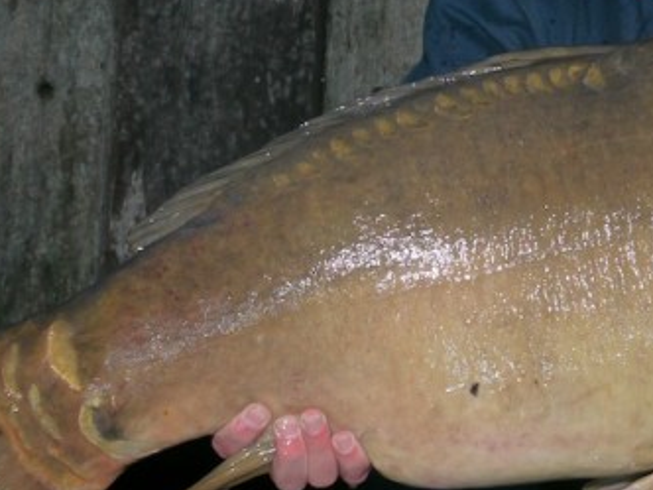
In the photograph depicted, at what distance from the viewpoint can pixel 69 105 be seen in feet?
9.01

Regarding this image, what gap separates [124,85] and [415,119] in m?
1.12

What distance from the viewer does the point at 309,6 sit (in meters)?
2.70

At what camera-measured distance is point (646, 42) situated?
1769 millimetres

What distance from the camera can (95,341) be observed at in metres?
1.72

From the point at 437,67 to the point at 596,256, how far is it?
0.78 meters

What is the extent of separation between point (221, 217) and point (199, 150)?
98cm

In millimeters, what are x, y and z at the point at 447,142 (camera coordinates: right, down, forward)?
(158, -134, 1726)

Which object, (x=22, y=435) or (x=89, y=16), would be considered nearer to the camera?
(x=22, y=435)

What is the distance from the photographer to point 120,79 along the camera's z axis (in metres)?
2.73

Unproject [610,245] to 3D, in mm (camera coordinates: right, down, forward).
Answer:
(363, 1, 1668)

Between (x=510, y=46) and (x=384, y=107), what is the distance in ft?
2.02

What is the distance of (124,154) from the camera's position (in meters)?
2.71

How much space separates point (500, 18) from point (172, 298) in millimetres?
931

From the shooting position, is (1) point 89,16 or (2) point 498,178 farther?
(1) point 89,16

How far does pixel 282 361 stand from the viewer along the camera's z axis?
170 cm

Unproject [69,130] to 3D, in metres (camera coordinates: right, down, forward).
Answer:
(-0.51, -0.23, 2.74)

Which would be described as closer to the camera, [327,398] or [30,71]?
[327,398]

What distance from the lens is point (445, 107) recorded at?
5.73 ft

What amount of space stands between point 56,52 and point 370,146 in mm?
1213

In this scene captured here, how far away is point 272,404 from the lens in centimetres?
172
